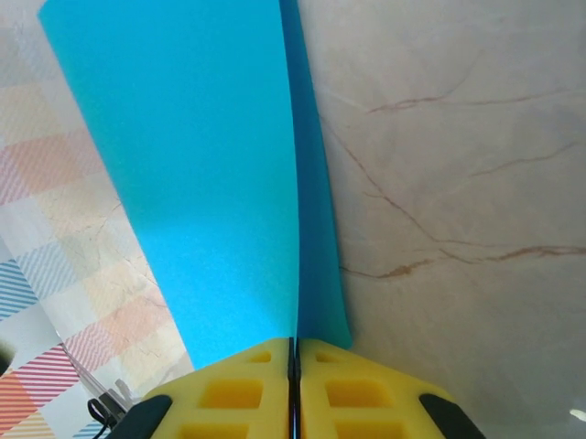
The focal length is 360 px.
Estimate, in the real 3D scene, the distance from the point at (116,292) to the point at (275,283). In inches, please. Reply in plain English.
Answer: Approximately 6.4 inches.
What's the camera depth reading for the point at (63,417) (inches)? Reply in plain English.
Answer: 25.8 inches from the camera.
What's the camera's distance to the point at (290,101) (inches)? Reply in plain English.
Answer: Roughly 2.7 inches from the viewpoint.
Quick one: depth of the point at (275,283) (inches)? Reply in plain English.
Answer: 3.9 inches, roughly.
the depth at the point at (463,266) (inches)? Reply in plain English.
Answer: Approximately 2.4 inches.
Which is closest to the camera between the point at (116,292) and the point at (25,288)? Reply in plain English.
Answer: The point at (116,292) sits closer.
